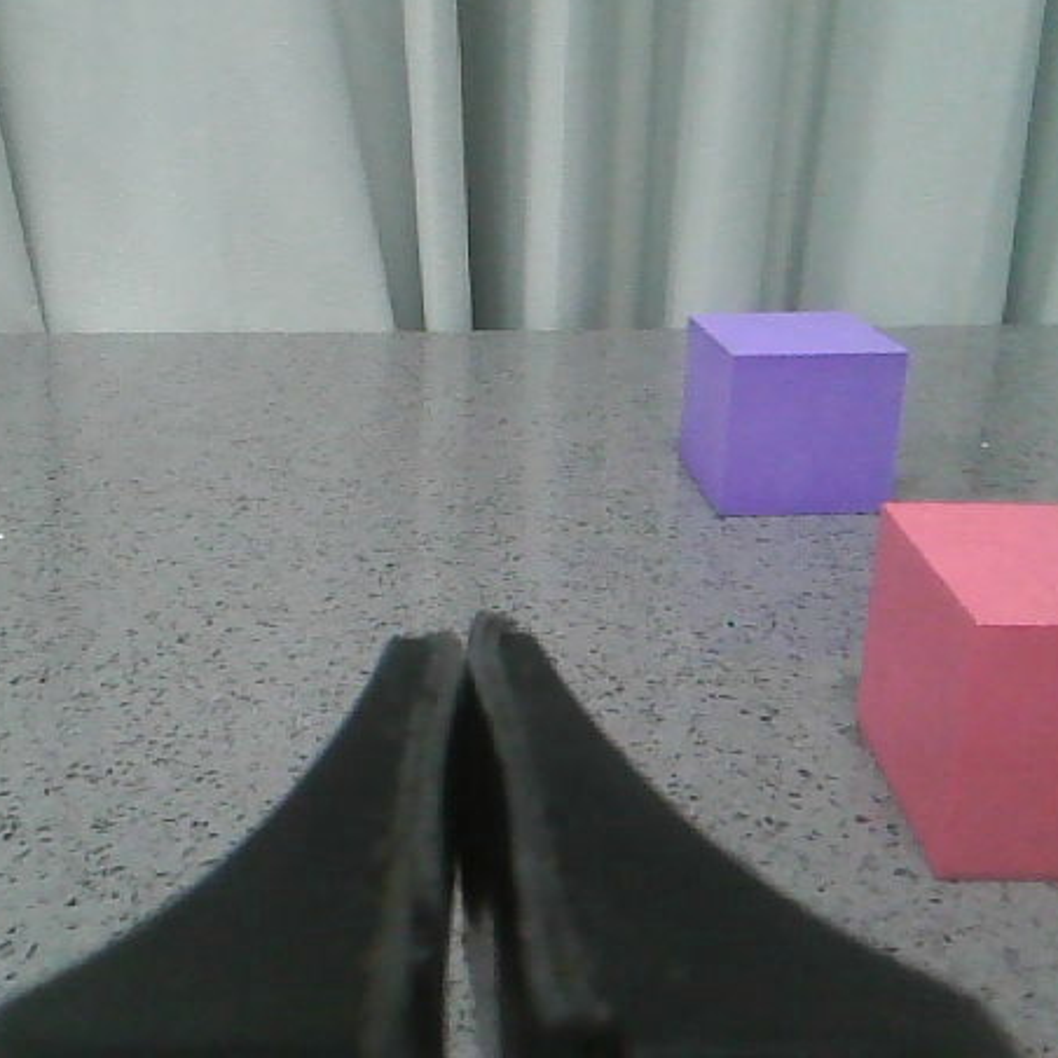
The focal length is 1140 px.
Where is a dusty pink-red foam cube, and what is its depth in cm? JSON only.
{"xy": [1031, 701], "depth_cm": 22.0}
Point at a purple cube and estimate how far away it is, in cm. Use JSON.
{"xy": [792, 415], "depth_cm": 39.4}
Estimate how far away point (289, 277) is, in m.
0.65
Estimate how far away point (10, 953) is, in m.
0.22
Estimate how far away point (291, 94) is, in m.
0.61
